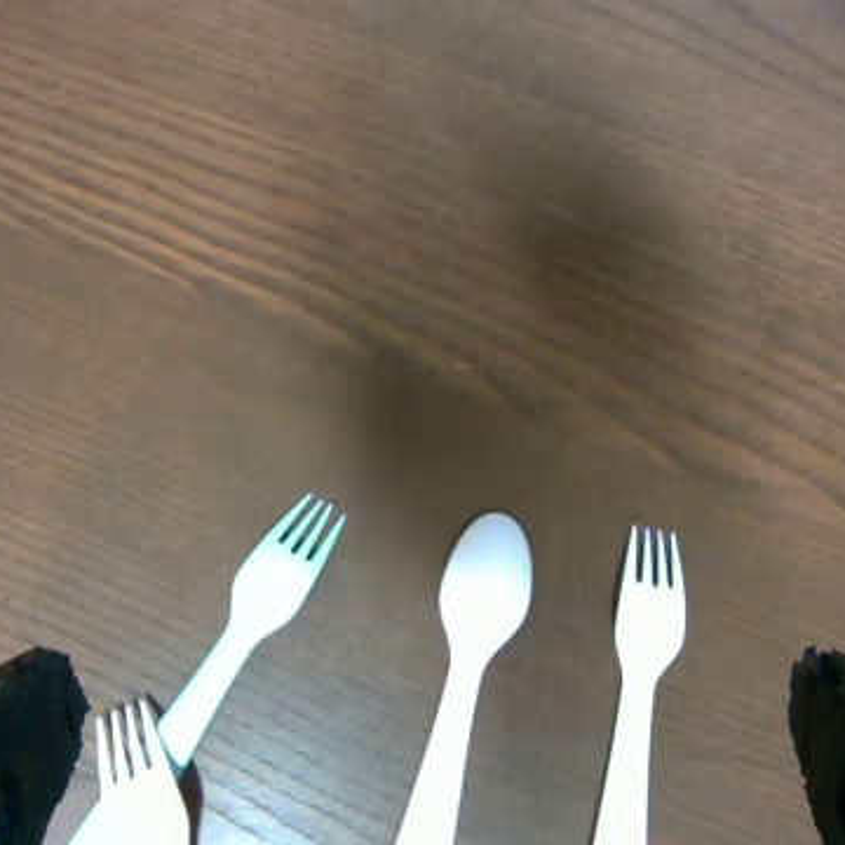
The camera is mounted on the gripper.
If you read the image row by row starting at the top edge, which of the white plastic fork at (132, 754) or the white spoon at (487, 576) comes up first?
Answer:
the white spoon
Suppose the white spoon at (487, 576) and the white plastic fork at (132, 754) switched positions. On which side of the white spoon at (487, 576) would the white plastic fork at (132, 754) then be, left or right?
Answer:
right
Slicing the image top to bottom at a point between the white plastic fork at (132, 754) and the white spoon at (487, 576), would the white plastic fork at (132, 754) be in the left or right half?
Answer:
left
